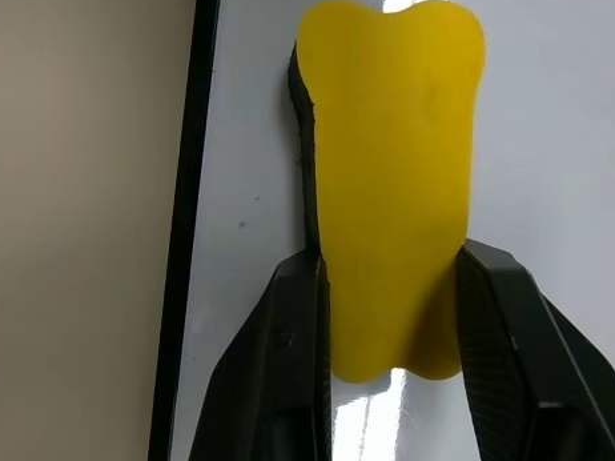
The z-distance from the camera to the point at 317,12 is 8.2 cm.
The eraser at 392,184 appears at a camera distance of 8.5 cm.
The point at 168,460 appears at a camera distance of 11.0 cm.
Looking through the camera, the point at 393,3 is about 10.5 cm away.
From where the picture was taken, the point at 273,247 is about 10.9 cm away.
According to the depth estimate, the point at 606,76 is 11.0 cm from the camera.
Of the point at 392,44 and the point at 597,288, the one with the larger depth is the point at 597,288.
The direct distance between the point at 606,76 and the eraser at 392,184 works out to 6.3 cm.
